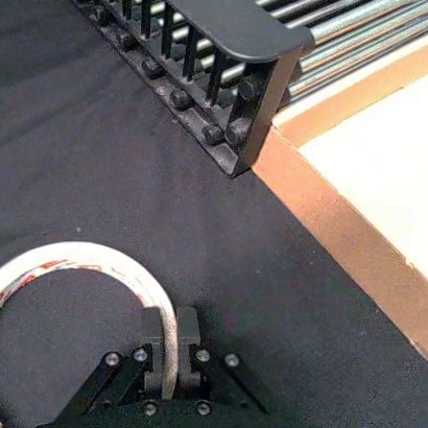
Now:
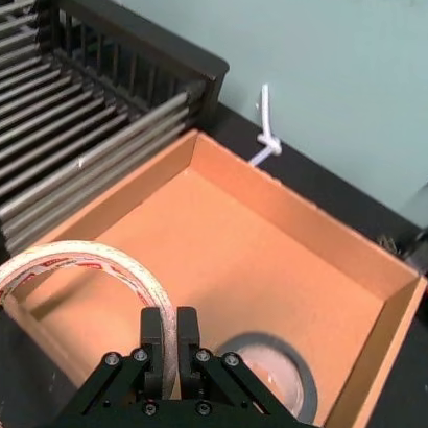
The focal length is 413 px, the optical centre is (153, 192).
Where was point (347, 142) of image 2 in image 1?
out of view
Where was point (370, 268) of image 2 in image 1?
out of view
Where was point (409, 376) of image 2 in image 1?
out of view
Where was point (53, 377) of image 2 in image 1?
[316, 251]
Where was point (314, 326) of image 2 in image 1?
out of view
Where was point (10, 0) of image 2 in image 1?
out of view
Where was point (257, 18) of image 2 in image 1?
out of view
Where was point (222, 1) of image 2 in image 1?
out of view
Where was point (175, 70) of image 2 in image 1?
out of view
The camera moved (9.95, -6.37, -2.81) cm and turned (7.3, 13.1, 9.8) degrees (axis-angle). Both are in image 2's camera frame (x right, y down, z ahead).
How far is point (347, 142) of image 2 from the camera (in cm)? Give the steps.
Same point in image 1: out of view, so can't triangulate
Estimated depth ≈ 37.8 cm
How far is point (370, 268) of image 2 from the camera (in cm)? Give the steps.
Same point in image 1: out of view, so can't triangulate
Estimated depth ≈ 29.9 cm
